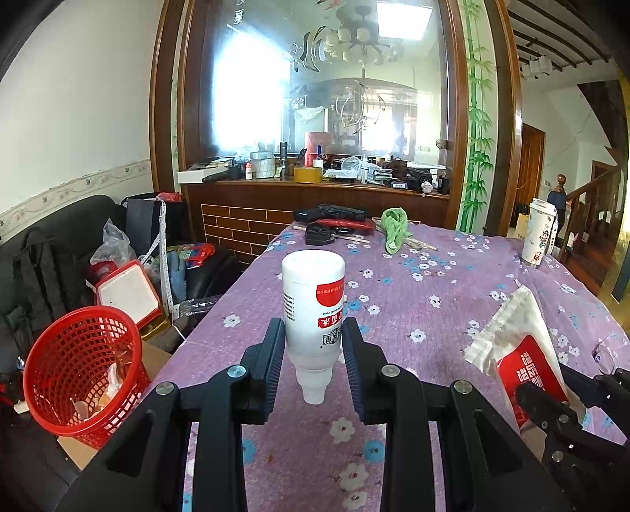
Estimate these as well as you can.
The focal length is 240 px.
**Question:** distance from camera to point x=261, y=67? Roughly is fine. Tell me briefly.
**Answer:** Depth: 861 mm.

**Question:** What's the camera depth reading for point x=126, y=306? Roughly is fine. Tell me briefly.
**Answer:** Roughly 597 mm from the viewpoint.

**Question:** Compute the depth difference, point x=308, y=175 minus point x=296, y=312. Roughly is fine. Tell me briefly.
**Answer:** Around 726 mm deeper.

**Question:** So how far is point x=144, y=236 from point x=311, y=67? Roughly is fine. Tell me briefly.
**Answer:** 1037 mm

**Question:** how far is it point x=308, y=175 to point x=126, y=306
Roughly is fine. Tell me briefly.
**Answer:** ~775 mm

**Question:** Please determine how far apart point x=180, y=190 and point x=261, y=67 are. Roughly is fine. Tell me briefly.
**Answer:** Straight line: 743 mm.

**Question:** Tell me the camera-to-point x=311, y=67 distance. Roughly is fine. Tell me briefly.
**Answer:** 799 mm from the camera.

